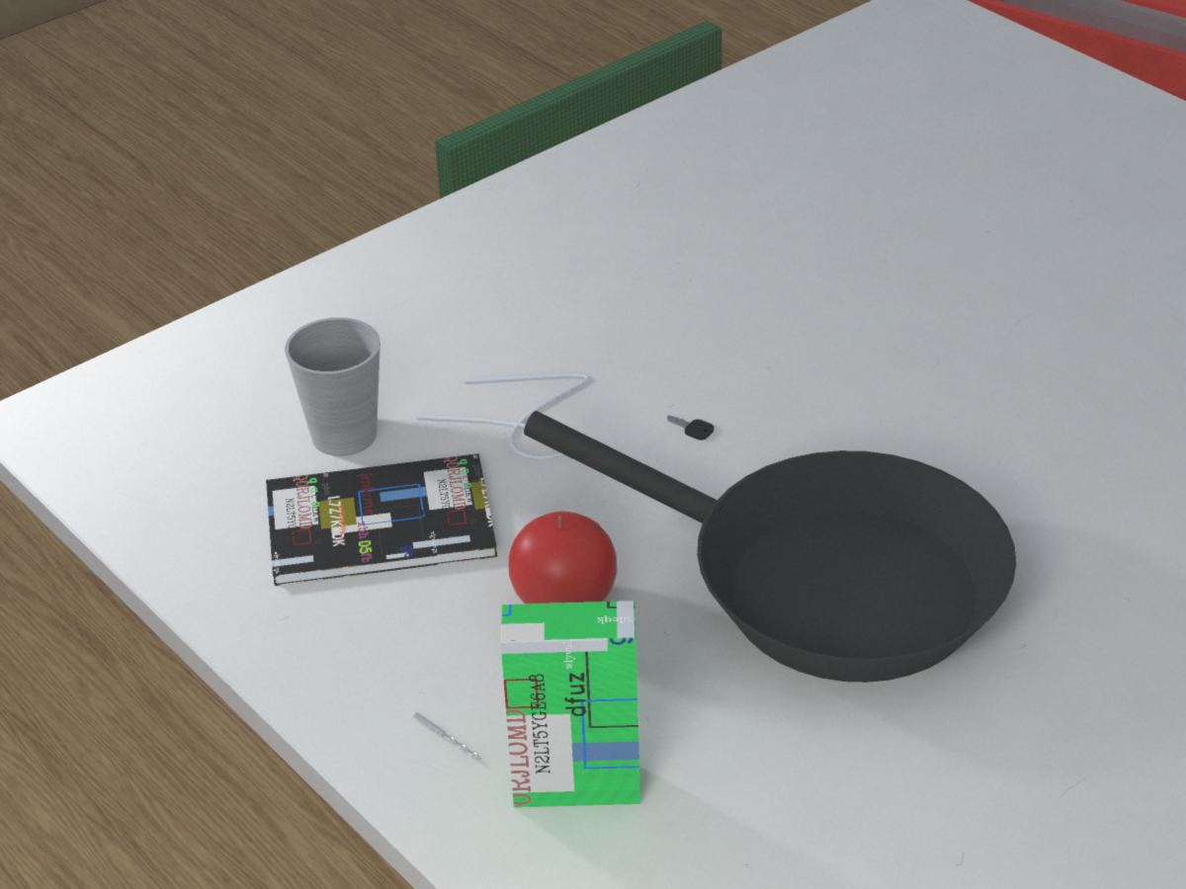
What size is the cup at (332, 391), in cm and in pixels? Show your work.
Real size ≈ 11.4 cm
Edge pixels: (332, 318), (332, 454)
Apparent size = 454 − 318 = 136 px
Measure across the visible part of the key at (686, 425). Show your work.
Real size ≈ 3.9 cm
Edge pixels: (667, 419), (710, 433)
Apparent size = √((710 − 667)² + (433 − 419)²) = 45 px
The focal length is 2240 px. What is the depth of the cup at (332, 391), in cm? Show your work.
Distance = focal length × real size ÷ apparent size = 2240 × 11.4 ÷ 136 = 187.8 cm
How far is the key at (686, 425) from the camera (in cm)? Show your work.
Distance = focal length × real size ÷ apparent size = 2240 × 3.9 ÷ 45 = 194.1 cm
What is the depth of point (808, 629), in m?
1.689
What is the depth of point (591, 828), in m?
1.548
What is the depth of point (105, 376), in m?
1.974
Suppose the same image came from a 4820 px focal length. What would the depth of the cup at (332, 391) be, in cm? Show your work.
Distance = focal length × real size ÷ apparent size = 4820 × 11.4 ÷ 136 = 404.0 cm
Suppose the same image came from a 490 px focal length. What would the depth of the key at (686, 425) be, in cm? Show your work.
Distance = focal length × real size ÷ apparent size = 490 × 3.9 ÷ 45 = 42.5 cm
